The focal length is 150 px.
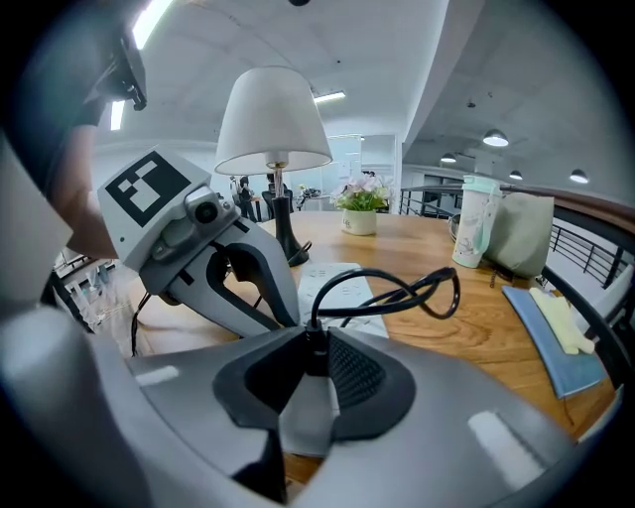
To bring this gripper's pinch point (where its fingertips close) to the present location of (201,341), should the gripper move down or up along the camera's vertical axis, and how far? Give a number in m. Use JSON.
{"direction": "down", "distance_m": 0.053}

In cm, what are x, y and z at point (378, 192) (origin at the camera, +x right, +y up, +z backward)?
(17.4, 17.5, -39.9)

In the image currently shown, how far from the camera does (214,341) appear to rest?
0.466ft

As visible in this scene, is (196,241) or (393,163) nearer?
(196,241)

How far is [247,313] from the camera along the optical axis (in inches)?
3.83

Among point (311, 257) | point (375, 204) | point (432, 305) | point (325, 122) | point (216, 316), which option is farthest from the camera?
point (325, 122)

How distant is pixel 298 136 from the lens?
16.8cm

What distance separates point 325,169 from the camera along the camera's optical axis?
12.148 feet

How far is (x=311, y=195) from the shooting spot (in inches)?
126.06

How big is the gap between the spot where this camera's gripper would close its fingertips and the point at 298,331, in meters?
0.010

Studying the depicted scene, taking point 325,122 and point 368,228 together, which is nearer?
point 368,228

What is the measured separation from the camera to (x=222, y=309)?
0.092 meters

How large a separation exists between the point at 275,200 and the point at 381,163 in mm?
4274

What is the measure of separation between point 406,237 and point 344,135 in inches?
158.76

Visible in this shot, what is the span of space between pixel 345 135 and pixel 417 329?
4.346 m

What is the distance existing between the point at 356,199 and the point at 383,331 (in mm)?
375

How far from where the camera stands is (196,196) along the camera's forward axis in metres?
0.087

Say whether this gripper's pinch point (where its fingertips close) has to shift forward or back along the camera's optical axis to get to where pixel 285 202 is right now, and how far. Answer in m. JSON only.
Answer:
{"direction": "forward", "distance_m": 0.172}

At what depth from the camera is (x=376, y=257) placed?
12.79 inches

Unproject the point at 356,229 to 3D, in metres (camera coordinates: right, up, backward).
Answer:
(0.123, 0.077, -0.465)

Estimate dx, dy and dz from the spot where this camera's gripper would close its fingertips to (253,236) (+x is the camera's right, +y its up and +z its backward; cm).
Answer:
(-5.0, 6.8, -2.0)

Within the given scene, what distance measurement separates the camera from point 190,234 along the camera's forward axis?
0.092 metres

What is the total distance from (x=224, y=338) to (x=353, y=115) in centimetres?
446.6

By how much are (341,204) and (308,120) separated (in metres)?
0.296

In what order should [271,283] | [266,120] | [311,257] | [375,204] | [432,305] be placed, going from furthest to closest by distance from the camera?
[375,204], [311,257], [432,305], [266,120], [271,283]

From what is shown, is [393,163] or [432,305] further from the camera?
[393,163]

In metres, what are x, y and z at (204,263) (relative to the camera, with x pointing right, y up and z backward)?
(-0.087, -0.007, -0.100)
